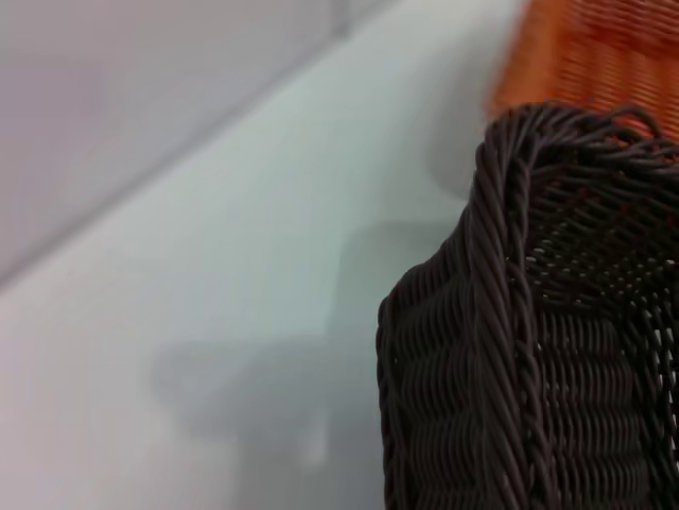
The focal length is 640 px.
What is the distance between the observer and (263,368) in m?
0.390

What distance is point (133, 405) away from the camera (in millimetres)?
386

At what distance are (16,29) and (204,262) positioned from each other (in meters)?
0.172

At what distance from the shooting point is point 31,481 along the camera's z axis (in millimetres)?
370

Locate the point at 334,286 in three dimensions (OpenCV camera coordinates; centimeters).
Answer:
(0.1, 1.8, 41.0)

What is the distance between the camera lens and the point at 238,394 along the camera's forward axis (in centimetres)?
38.4

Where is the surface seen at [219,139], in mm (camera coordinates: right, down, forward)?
(-81, -84, 463)

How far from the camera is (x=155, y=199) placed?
451 millimetres

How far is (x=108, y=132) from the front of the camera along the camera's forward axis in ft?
1.316

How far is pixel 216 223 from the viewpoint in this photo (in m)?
0.440

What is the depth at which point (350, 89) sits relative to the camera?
0.483 metres

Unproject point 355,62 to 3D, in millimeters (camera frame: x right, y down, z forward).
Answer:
(18, -148, 490)

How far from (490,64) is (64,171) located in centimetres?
30.7

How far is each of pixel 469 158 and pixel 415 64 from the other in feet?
0.315

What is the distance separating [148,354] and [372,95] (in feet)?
0.798

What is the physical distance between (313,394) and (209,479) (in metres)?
0.074

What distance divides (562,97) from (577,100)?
0.034 ft

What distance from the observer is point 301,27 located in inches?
17.97
